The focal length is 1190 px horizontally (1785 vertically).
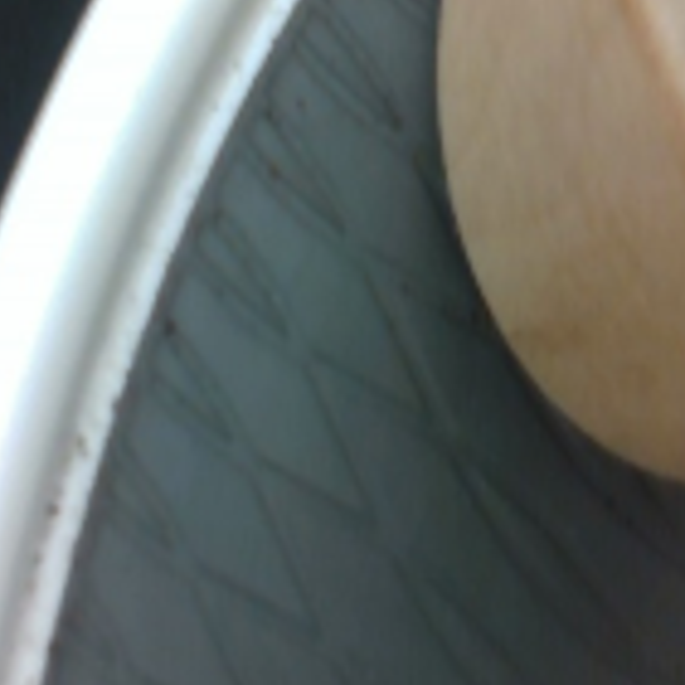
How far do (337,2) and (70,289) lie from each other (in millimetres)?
38

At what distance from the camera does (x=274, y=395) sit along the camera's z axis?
0.134 m

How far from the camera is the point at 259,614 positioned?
13.2cm

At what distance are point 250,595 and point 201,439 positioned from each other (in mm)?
13

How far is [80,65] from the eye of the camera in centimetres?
12.6

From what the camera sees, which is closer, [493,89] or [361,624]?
[493,89]

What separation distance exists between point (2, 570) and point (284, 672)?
3.1 centimetres

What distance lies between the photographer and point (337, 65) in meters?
0.136

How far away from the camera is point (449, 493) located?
135mm

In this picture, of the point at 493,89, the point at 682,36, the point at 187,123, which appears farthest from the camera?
the point at 187,123

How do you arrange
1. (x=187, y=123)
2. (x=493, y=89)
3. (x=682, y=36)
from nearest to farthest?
(x=682, y=36) < (x=493, y=89) < (x=187, y=123)

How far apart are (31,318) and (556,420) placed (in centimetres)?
5.8

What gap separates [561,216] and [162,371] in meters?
0.056

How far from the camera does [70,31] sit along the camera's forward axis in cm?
31.8

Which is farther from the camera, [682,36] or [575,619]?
[575,619]

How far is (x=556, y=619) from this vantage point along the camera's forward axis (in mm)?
135

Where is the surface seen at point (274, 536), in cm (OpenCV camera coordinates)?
(-0.8, 1.4, 13.3)

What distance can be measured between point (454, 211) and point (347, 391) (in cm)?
1.9

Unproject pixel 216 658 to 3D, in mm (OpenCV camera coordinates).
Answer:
(-14, 23, 131)

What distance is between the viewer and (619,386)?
102 mm

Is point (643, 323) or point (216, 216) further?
point (216, 216)

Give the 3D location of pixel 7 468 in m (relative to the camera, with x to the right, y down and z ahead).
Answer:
(-0.034, 0.009, 0.122)

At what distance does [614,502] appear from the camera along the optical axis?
13.6cm
